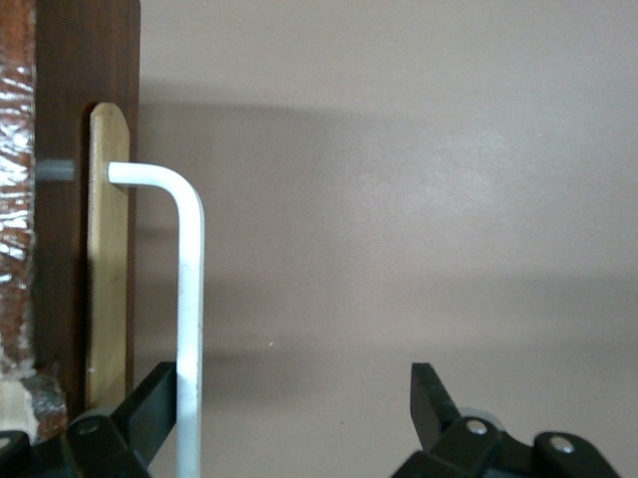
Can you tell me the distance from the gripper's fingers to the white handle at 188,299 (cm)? 6.4 cm
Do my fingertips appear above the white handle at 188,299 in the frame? no
